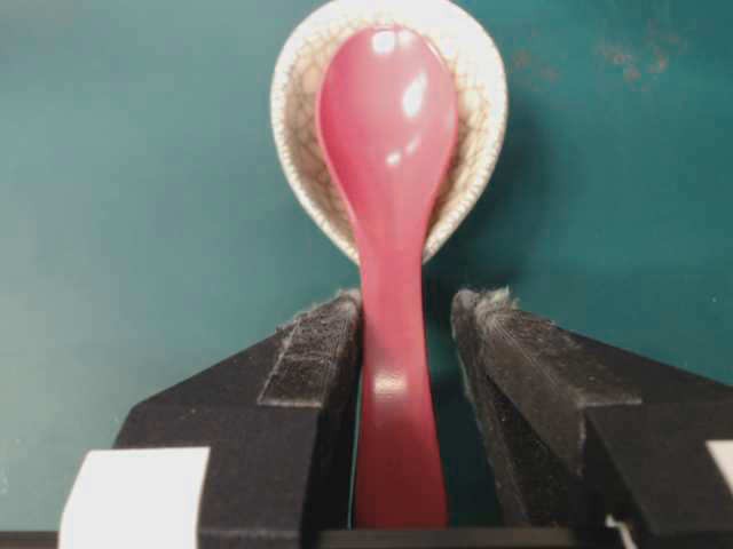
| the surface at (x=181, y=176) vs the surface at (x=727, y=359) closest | the surface at (x=727, y=359) |
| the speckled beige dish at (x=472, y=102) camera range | 8 in |
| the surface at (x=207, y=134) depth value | 9 in |
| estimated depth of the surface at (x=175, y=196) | 8 in |
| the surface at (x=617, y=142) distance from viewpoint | 9 in |
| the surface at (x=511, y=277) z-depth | 8 in |
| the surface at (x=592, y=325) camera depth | 8 in |
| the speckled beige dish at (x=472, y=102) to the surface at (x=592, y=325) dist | 3 in |
